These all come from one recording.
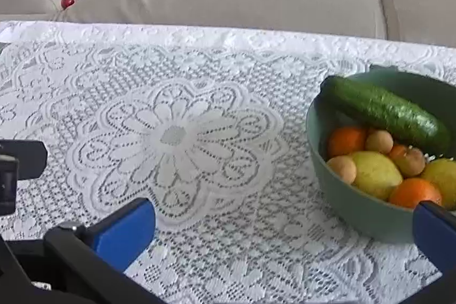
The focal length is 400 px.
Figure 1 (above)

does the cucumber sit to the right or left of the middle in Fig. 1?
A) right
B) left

A) right

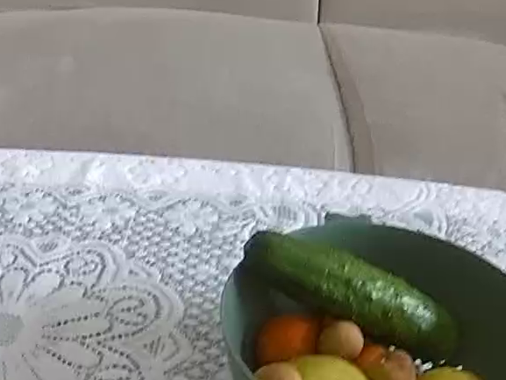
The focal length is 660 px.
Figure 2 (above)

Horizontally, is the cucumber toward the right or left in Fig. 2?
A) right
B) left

A) right

